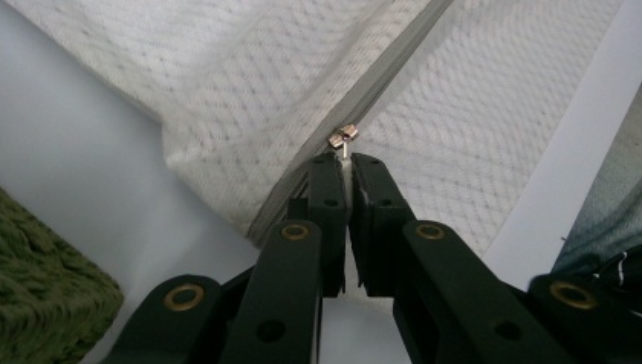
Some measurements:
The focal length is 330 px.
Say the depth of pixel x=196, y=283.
61 mm
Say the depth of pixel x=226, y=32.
147 mm
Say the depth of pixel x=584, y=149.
177 mm
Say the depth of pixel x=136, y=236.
122 mm
